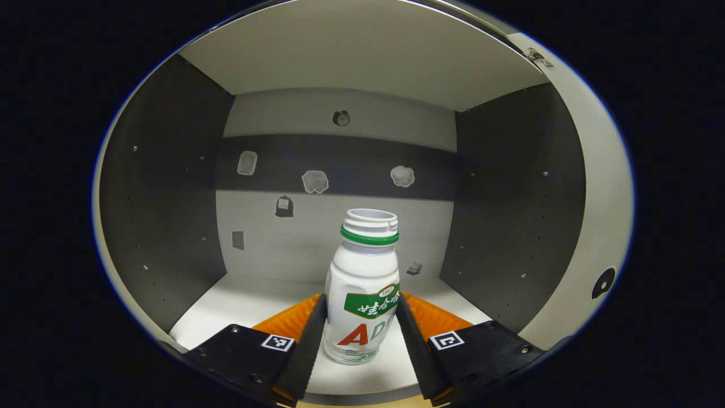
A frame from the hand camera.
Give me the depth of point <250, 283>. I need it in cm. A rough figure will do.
About 29cm.

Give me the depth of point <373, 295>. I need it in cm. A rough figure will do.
About 10cm.

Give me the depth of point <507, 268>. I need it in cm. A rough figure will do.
About 19cm.

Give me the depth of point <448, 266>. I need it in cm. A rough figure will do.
About 35cm.

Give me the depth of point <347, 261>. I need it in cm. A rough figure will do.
About 11cm.

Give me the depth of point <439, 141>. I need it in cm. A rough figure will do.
About 33cm.

